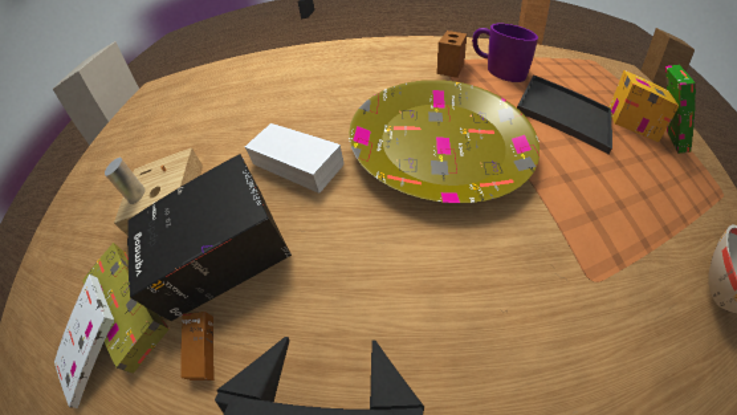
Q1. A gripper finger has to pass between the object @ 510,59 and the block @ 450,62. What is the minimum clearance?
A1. 14 mm.

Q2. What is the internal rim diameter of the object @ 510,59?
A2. 72 mm.

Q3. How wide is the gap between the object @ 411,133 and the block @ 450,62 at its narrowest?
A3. 54 mm.

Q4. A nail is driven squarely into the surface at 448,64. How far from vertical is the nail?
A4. 90°.

